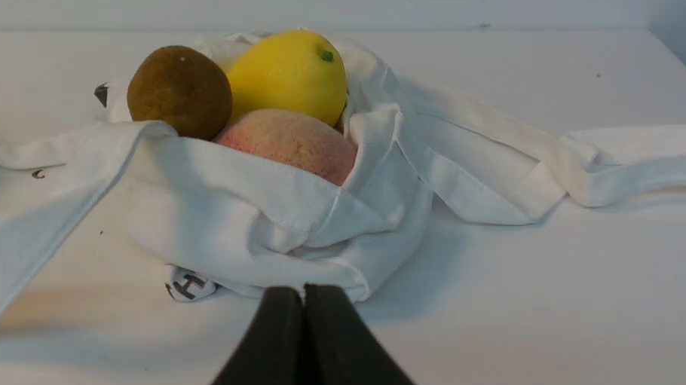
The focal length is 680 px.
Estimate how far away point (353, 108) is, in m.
0.40
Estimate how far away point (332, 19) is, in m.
0.60
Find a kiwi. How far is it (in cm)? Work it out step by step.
Pixel: (178, 93)
Edges: (134, 74), (232, 107)
Apparent size = √((232 − 134)² + (107 − 74)²) = 103 px
True size ≈ 5.1 cm
Distance from the camera = focal length × true size ÷ apparent size = 680 × 5.1 ÷ 103 = 33.7 cm
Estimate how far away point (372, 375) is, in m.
0.09
